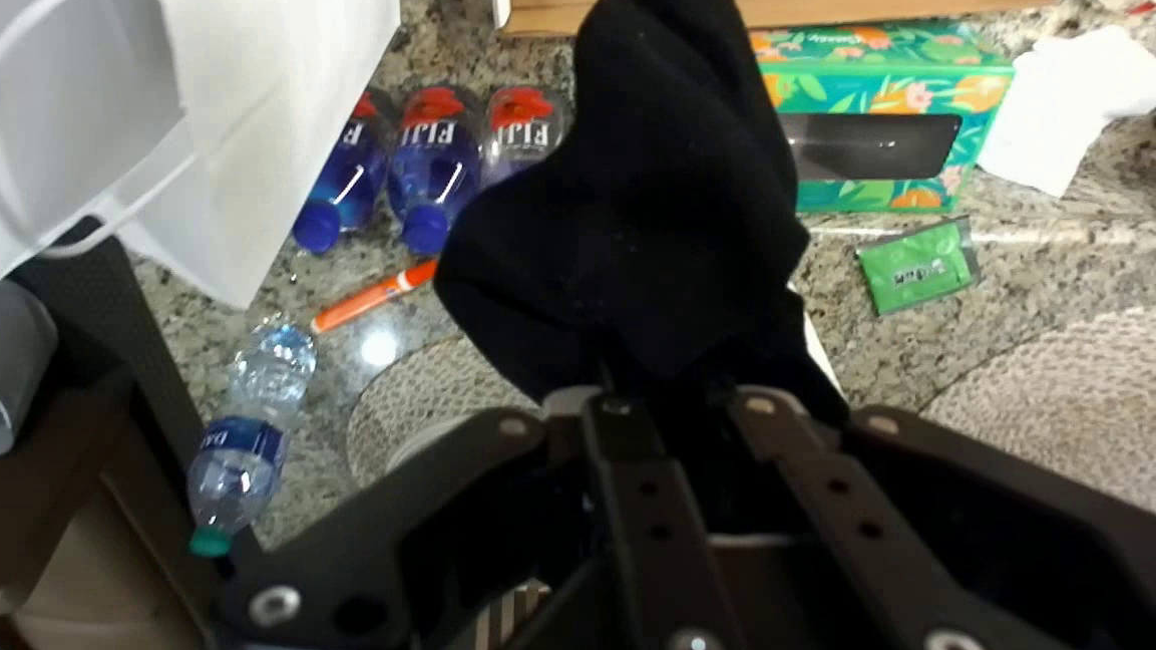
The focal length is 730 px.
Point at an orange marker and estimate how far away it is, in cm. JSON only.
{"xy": [414, 276], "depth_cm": 58.9}
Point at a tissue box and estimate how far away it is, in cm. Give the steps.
Pixel: (886, 90)
Endpoints: (881, 25), (888, 209)
Size in pixels = sqrt((888 - 881)^2 + (209 - 25)^2) = 184 px
Actual size: about 13.7 cm
Distance = focal length * actual size / size in pixels = 730 * 13.7 / 184 = 54.4 cm
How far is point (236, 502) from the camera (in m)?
0.551
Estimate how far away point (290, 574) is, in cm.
8.8
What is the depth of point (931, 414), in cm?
70.6
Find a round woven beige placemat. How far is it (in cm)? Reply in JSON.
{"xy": [1056, 401], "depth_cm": 69.1}
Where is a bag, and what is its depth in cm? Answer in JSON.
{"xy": [200, 138], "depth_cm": 28.2}
